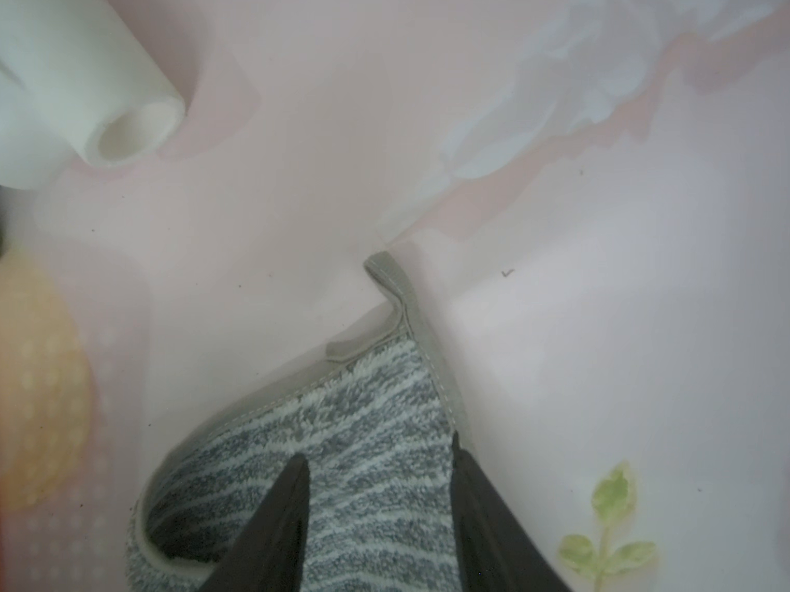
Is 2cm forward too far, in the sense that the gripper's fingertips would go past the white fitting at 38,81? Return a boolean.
False

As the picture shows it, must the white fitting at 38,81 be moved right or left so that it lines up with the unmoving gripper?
Right.

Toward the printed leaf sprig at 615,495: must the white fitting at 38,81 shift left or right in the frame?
Right.

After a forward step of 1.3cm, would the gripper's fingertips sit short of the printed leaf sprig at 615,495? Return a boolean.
True

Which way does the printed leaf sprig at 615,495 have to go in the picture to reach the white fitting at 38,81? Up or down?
Up.

